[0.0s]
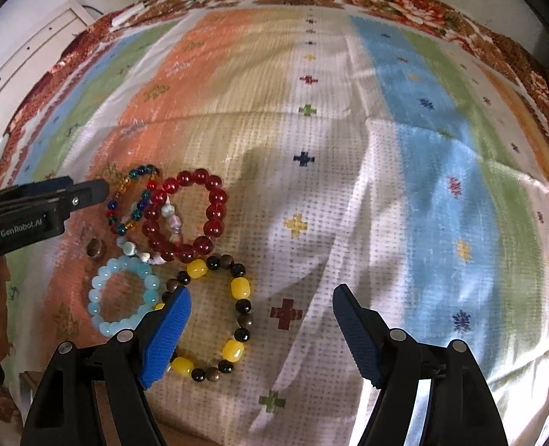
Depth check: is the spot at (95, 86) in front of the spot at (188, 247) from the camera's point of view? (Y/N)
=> N
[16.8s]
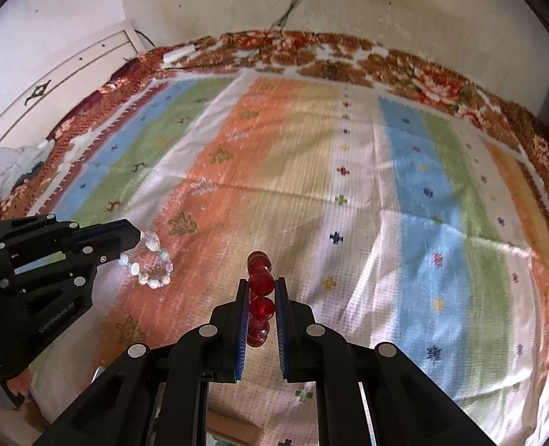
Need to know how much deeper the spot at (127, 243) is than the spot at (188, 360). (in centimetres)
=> 8.1 cm
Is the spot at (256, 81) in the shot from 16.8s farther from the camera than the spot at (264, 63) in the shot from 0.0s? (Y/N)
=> Y
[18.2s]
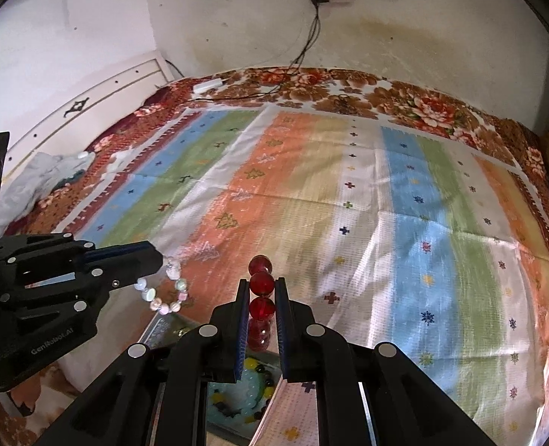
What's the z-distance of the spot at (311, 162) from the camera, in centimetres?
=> 48.0 cm
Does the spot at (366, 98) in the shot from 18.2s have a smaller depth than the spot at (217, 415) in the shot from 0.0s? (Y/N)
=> N
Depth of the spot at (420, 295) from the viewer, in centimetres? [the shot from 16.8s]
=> 21.5 cm
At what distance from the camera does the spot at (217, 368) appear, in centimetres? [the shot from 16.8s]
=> 6.2 cm
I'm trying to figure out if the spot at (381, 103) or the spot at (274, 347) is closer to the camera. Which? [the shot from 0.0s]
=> the spot at (274, 347)
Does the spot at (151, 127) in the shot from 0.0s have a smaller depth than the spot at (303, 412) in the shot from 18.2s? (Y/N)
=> N
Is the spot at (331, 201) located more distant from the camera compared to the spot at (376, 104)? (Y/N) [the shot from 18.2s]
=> N
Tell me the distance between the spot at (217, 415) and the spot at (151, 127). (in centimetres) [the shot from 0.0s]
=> 26.6 cm
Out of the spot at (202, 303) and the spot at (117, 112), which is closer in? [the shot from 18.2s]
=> the spot at (202, 303)
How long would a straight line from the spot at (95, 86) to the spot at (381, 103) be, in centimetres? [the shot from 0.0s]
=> 47.3 cm
